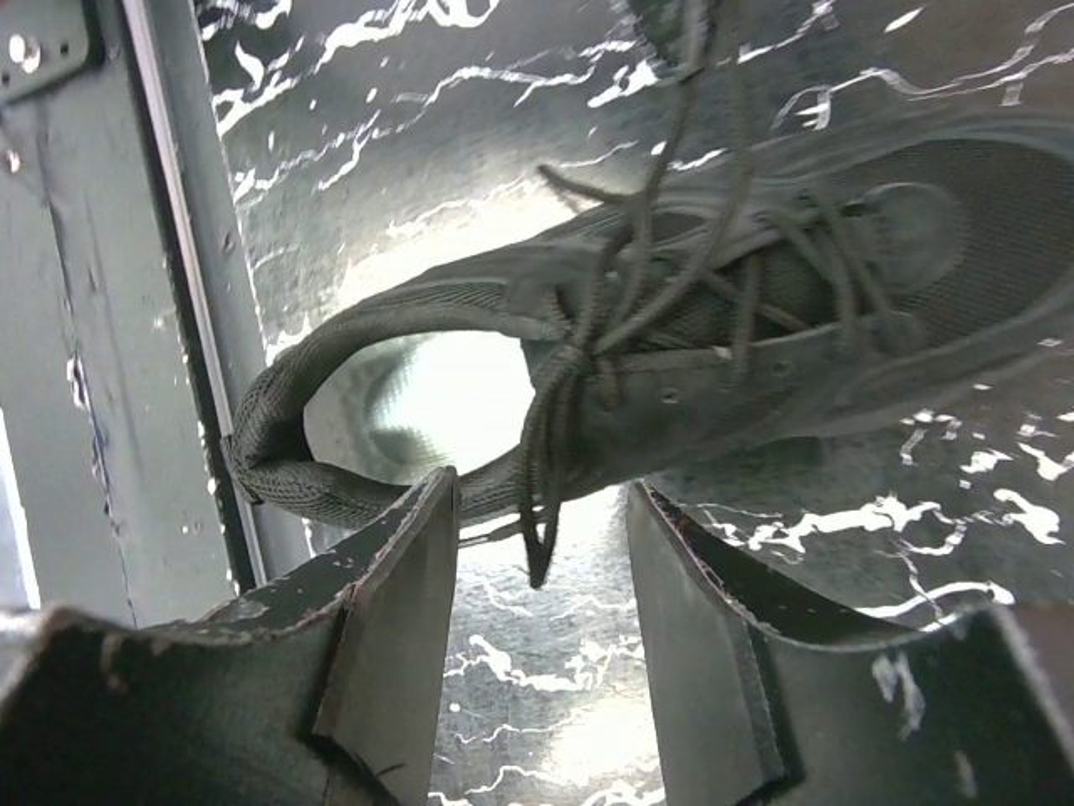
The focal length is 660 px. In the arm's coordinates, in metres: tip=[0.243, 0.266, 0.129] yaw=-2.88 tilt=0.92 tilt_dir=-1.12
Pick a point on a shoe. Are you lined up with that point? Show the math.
Shoe: at (818, 284)
Spot straight below the gripper: (557, 486)
Offset right in the picture ≈ 0.067 m
Offset up in the picture ≈ 0.052 m
Picture right, in the arm's axes = (cos(yaw), sin(yaw)) = (cos(-2.88), sin(-2.88)) = (-0.966, -0.259)
Picture up, in the arm's axes = (-sin(yaw), cos(yaw)) = (0.259, -0.966)
Move = offset right × picture right + offset up × picture up = 0.067 × (-0.966, -0.259) + 0.052 × (0.259, -0.966) = (-0.051, -0.068) m
Target = tip + move = (0.243, 0.266) + (-0.051, -0.068) = (0.192, 0.198) m
Distance to move = √((-0.051)² + (-0.068)²) = 0.085 m
Lined up (within 0.02 m)? 0.085 ≥ 0.02, so no
